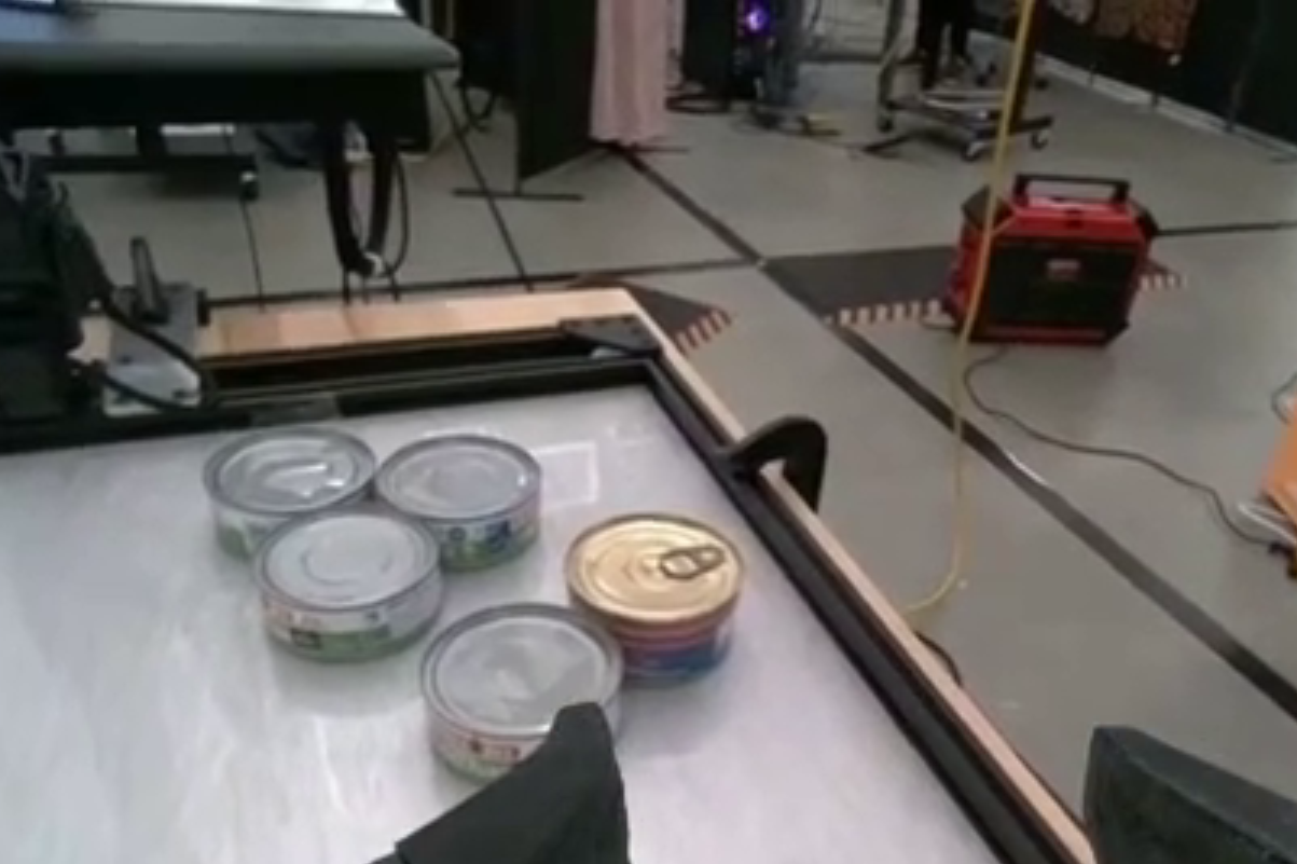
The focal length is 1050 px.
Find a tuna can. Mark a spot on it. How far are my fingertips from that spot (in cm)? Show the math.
Where the fingertips would meet: at (873, 761), depth ≈ 10.9 cm
Tuna can: at (350, 561), depth ≈ 50.3 cm
Forward = object depth − fingertip depth = 50.3 − 10.9 = 39.4 cm
Right of the fingertips ≈ -21.4 cm
Down from the fingertips ≈ -2.9 cm
Straight-line distance = √(forward² + right² + down²) = √(39.4² + (-21.4)² + (-2.9)²) = 44.9 cm
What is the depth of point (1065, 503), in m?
2.366
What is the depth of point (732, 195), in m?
3.828
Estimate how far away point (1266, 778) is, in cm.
174.1
